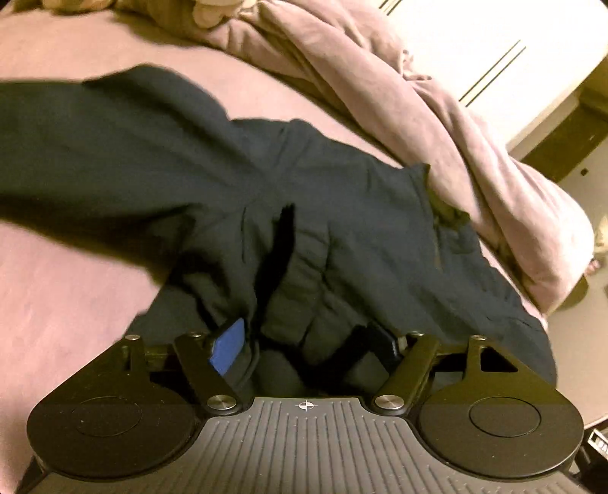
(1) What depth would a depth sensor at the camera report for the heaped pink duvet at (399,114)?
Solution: 16.7 inches
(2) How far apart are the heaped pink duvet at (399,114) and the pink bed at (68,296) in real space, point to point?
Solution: 19.3 inches
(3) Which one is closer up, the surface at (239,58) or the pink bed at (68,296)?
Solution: The pink bed at (68,296)
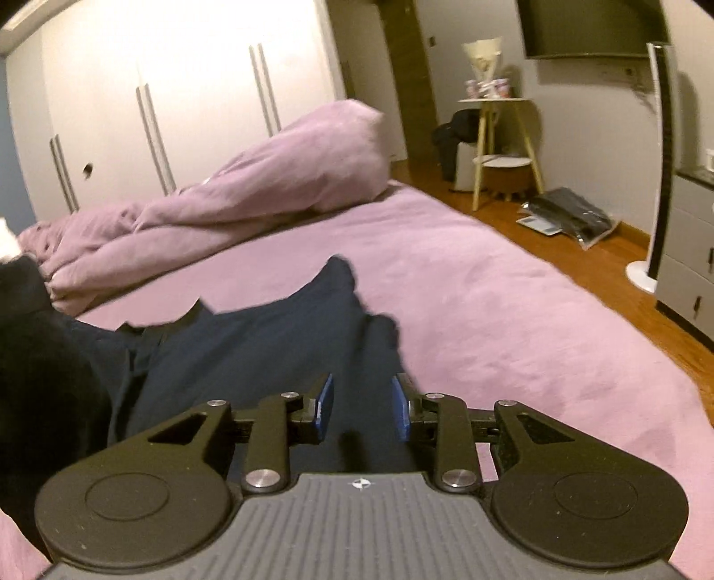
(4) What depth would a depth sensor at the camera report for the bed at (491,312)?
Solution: 13.6 inches
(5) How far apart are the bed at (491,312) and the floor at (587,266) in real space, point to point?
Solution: 49.7 inches
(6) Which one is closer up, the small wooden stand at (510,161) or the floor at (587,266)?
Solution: The floor
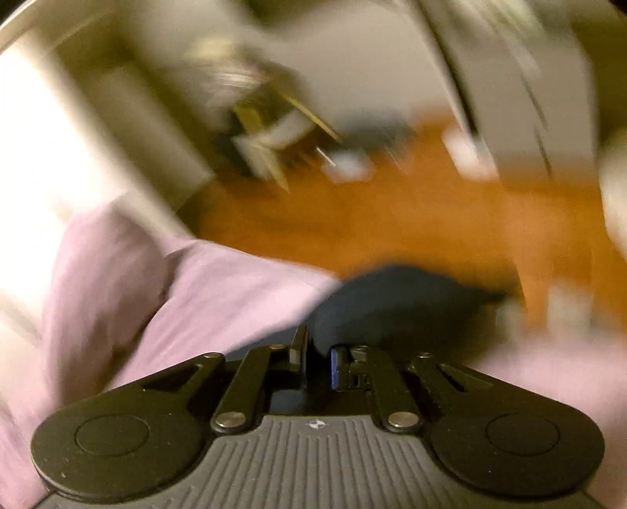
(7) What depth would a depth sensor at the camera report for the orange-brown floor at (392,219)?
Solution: 47.6 inches
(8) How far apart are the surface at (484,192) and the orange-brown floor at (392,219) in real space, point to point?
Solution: 16.7 inches
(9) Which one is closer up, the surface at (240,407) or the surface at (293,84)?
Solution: The surface at (240,407)
